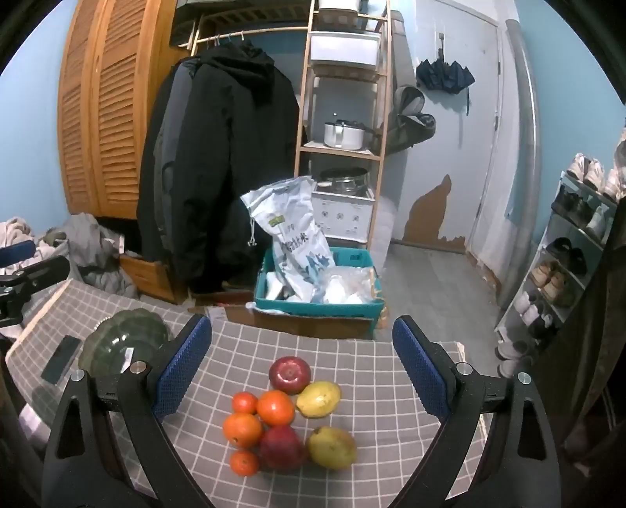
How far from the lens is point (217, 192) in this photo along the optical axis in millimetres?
636

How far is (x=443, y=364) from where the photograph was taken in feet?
0.233

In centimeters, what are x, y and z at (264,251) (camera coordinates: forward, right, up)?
(77.3, -12.3, 0.4)

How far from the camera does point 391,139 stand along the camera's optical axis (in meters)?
0.759

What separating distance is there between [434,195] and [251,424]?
169.7 centimetres

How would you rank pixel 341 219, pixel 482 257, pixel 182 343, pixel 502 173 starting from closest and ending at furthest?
1. pixel 182 343
2. pixel 341 219
3. pixel 502 173
4. pixel 482 257

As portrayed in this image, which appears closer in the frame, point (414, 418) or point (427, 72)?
point (414, 418)

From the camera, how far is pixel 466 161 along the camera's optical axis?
1312 mm

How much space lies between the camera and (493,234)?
1.332 m

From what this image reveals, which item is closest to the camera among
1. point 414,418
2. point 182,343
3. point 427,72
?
point 182,343

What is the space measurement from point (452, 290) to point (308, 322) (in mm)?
1082

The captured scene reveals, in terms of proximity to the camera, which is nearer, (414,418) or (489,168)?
(414,418)

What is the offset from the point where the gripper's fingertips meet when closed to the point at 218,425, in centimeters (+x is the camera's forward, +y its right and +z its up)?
(17.7, -14.1, -24.8)

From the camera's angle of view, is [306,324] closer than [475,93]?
Yes

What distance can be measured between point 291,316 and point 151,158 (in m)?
0.649

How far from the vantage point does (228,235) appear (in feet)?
2.488

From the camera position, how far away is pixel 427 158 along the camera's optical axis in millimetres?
1366

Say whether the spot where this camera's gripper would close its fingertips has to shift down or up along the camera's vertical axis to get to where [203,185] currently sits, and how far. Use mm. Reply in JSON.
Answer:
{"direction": "up", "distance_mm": 222}

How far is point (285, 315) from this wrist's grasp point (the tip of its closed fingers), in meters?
0.510

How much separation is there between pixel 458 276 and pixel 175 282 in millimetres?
1656

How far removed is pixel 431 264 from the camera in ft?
4.889

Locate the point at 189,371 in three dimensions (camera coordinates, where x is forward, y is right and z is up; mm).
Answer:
(82, -46, -48)

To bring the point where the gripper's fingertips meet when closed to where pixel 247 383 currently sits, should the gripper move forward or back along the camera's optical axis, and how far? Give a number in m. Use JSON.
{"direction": "forward", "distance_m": 0.260}

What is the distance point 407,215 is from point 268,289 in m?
1.296

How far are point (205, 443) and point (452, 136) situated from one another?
1861 mm

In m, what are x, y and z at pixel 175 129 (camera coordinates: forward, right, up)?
(0.566, -0.369, 0.361)

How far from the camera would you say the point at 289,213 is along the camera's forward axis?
2.239 feet
